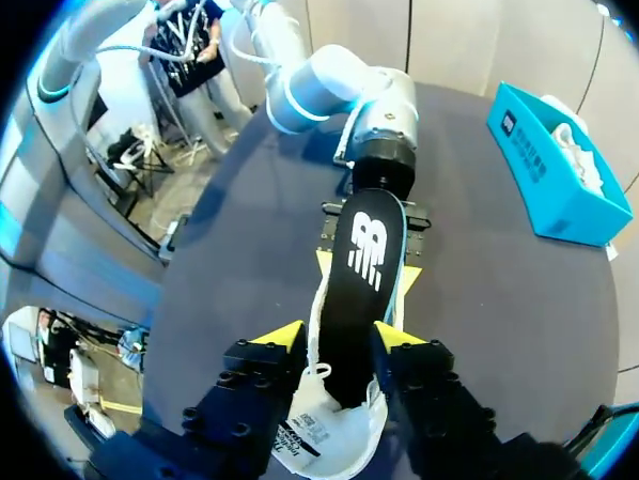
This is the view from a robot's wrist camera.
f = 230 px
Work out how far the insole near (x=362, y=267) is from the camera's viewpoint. about 17.9 cm
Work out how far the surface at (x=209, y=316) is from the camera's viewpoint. about 28.2 cm
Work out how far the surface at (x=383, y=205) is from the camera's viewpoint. about 17.0 cm
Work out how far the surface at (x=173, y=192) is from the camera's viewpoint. about 164.9 cm
